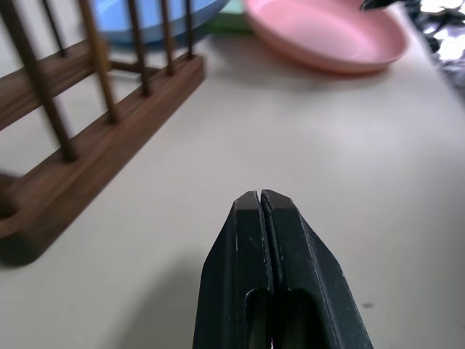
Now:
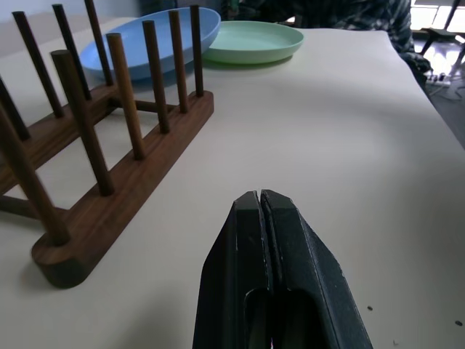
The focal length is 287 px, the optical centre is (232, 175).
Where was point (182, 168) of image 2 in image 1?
[164, 136]
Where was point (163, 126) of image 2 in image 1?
[145, 89]
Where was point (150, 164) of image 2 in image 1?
[125, 130]
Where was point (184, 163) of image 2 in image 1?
[168, 132]
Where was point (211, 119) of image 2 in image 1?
[202, 85]
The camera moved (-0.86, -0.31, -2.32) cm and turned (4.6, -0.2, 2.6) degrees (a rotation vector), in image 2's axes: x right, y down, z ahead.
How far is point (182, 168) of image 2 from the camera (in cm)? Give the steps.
Same point in image 1: (164, 136)
Lens distortion: small
Corrected for the turn = (164, 136) rotated by (-4.6, 0.2, -2.6) degrees = (164, 162)
Shift in x = 164 - 182 = -18 px
Pixels from centre = 164 - 232 = -68 px
Depth = (focal length * move right - pixels from centre * move ahead) / shift = (287 * (-0.86) - (-68) * (-2.32)) / (-18) = (-246.82 - 157.76) / (-18) = -404.58 / (-18) = 22.5 cm
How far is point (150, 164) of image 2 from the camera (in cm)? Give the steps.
Same point in image 1: (125, 130)
Lens distortion: small
Corrected for the turn = (125, 130) rotated by (-4.6, 0.2, -2.6) degrees = (126, 158)
Shift in x = 126 - 150 = -24 px
Pixels from centre = 126 - 232 = -106 px
Depth = (focal length * move right - pixels from centre * move ahead) / shift = (287 * (-0.86) - (-106) * (-2.32)) / (-24) = (-246.82 - 245.92) / (-24) = -492.74 / (-24) = 20.5 cm
